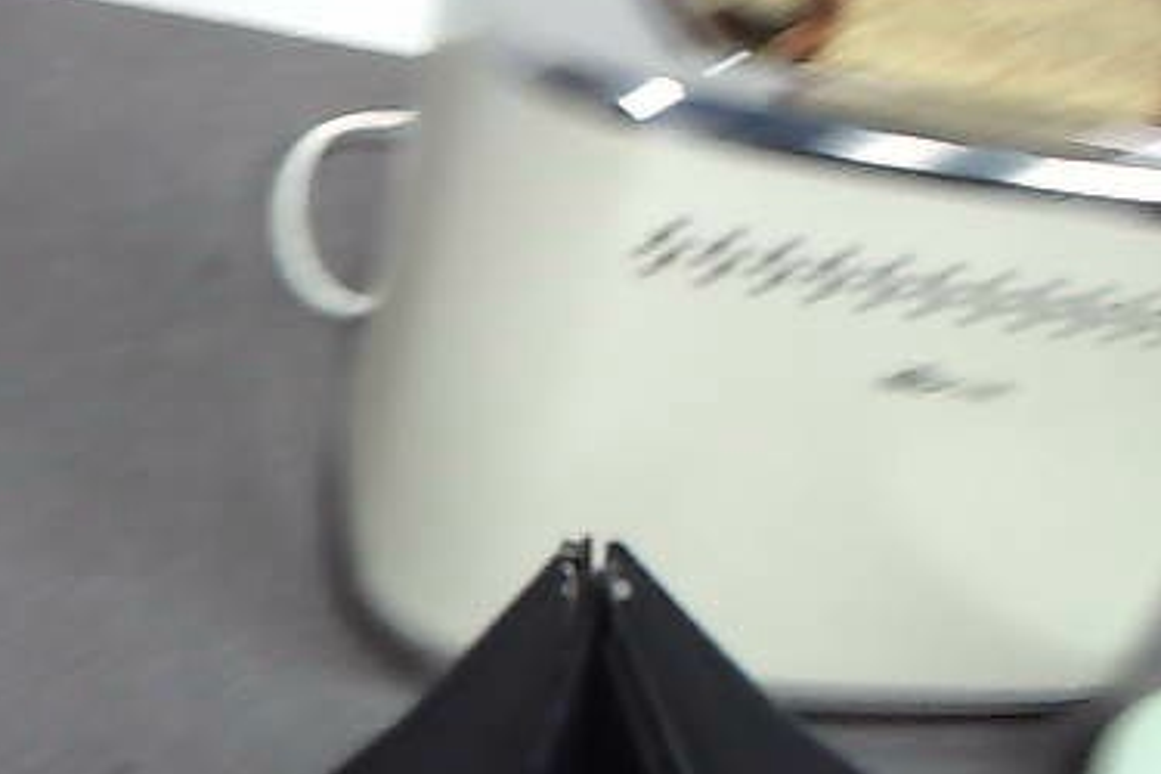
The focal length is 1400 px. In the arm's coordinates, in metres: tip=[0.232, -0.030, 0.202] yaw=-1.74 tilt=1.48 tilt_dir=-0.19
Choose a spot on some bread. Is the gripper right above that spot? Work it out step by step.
Bread: pixel (998, 29)
Going straight down, the gripper lands: below the image
Gap right in the image ≈ 0.094 m
Gap up in the image ≈ 0.222 m
Image right, in the arm's axes = (cos(yaw), sin(yaw)) = (cos(-1.74), sin(-1.74)) = (-0.168, -0.986)
Image up, in the arm's axes = (-sin(yaw), cos(yaw)) = (0.986, -0.168)
Move = gap right × image right + gap up × image up = 0.094 × (-0.168, -0.986) + 0.222 × (0.986, -0.168) = (0.203, -0.130) m
Goal = tip + move = (0.232, -0.030) + (0.203, -0.130) = (0.435, -0.160) m
Length of the move = √(0.203² + (-0.130)²) = 0.241 m
Lined up (within 0.02 m)? 0.241 ≥ 0.02, so no
